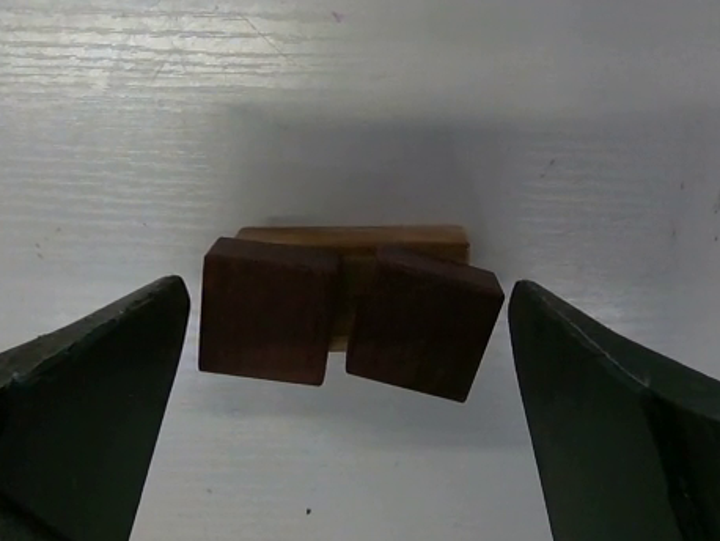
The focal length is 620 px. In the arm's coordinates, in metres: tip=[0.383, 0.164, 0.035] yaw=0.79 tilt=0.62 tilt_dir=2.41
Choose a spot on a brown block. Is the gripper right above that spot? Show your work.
Brown block: pixel (426, 315)
Going straight down, the gripper lands at: (345, 294)
Gap right in the image ≈ 0.020 m
Gap up in the image ≈ -0.002 m
Image right, in the arm's axes = (cos(yaw), sin(yaw)) = (cos(0.79), sin(0.79)) = (0.704, 0.710)
Image up, in the arm's axes = (-sin(yaw), cos(yaw)) = (-0.710, 0.704)
Move = gap right × image right + gap up × image up = 0.020 × (0.704, 0.710) + (-0.002) × (-0.710, 0.704) = (0.015, 0.013) m
New position = tip + move = (0.383, 0.164) + (0.015, 0.013) = (0.398, 0.177) m
Distance to move = √(0.015² + 0.013²) = 0.01985 m
Lined up (within 0.02 m)? 0.01985 < 0.02, so yes
